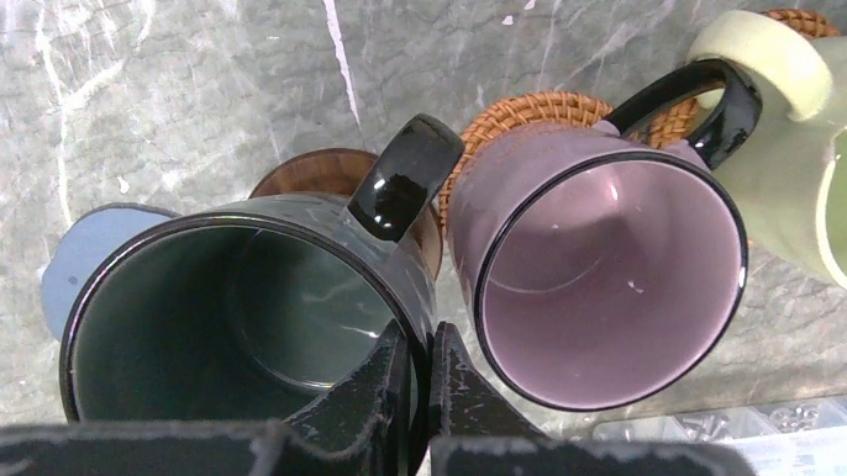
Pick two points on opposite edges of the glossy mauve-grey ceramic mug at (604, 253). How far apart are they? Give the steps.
Actual span ≈ 8.5 cm
Opposite edges: (468, 304), (733, 206)
Span in pixels = √((733 − 468)² + (304 − 206)²) = 283 px
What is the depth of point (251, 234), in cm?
17.5
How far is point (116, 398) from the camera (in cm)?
13.5
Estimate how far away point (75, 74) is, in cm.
20.3
